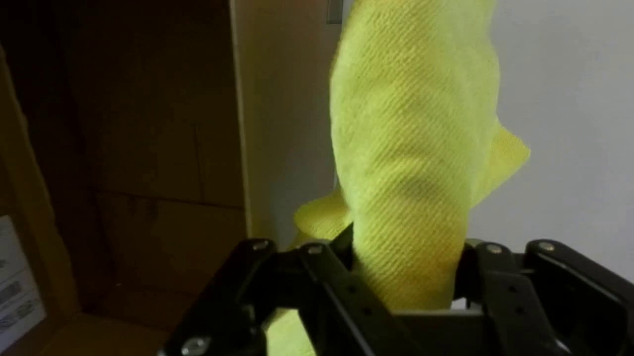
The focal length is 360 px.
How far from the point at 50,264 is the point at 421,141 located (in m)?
0.555

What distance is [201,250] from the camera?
1.784 feet

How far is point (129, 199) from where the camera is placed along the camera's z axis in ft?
1.752

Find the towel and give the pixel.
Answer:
(406, 163)

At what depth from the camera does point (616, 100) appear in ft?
1.170

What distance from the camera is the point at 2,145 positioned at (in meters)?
0.412

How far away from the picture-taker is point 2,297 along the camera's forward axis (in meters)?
0.442

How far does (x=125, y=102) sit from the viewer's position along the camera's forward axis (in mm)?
469

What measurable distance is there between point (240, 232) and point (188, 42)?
25.5cm

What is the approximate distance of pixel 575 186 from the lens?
39.8 cm

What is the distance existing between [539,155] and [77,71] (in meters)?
0.565

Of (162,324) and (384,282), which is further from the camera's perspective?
(162,324)

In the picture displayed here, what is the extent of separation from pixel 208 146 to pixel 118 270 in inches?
11.83

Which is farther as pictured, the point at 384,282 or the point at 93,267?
the point at 93,267

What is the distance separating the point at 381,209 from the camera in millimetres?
138

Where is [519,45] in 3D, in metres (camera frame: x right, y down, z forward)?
(0.196, -0.133, 0.356)

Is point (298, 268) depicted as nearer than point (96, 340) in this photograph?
Yes

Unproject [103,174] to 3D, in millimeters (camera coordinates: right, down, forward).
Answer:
(-310, -9, 525)
